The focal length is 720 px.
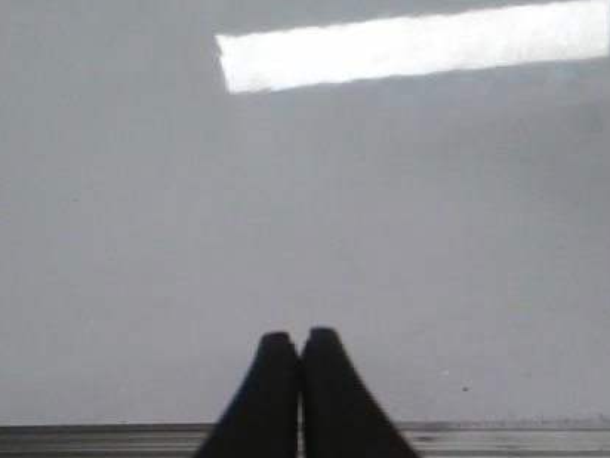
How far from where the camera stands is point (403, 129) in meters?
0.294

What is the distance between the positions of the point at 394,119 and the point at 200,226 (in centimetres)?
9.1

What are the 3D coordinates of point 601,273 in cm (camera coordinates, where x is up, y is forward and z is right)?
(-1.6, 27.1, 10.9)

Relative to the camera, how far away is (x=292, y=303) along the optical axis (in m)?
0.282

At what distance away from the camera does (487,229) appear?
0.280m

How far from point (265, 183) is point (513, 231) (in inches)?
3.90

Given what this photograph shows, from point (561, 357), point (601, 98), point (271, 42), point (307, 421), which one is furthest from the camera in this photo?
point (271, 42)

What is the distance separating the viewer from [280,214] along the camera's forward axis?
0.956ft

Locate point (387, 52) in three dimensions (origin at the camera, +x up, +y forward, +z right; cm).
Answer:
(7.5, 30.4, 3.5)

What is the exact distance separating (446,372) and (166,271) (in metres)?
0.114

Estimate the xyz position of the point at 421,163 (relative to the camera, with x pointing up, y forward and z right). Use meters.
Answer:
(0.026, 0.290, 0.047)

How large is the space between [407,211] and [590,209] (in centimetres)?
6.8

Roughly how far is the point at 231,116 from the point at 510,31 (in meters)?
0.122

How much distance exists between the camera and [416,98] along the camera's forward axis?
0.975 feet

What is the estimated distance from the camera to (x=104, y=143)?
12.12 inches

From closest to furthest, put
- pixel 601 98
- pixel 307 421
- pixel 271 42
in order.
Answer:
pixel 307 421 < pixel 601 98 < pixel 271 42

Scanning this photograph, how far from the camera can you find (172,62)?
31.4cm

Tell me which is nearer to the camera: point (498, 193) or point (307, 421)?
point (307, 421)

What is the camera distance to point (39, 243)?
300 millimetres

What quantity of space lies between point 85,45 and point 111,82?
0.023 meters

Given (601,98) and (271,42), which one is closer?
(601,98)

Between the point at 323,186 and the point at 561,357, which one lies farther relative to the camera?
the point at 323,186

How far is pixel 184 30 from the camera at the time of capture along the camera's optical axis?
317mm
